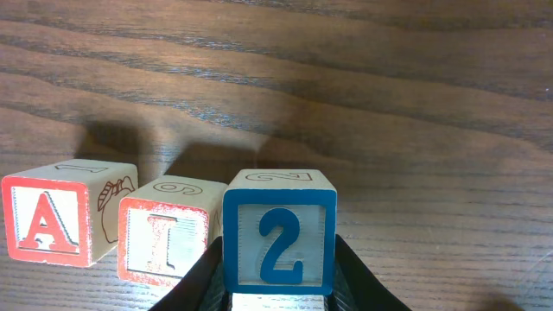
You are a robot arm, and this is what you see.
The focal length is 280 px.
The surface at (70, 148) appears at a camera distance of 119 mm.
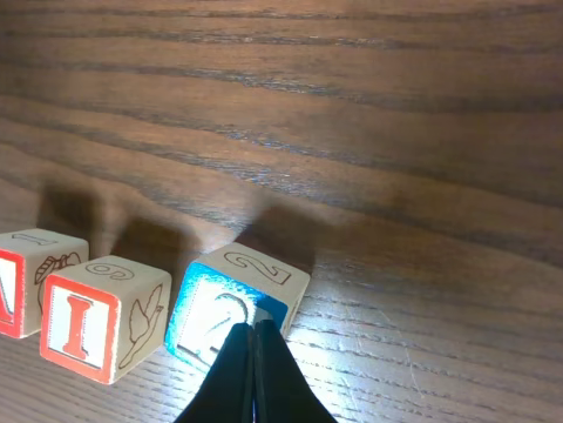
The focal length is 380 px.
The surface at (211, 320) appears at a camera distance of 104 mm.
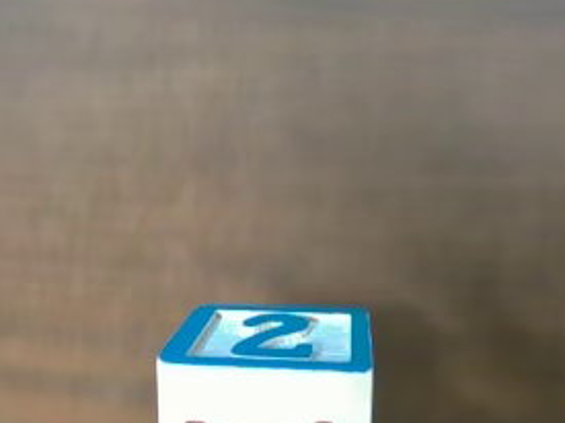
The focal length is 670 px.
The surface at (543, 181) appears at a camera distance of 189 mm.
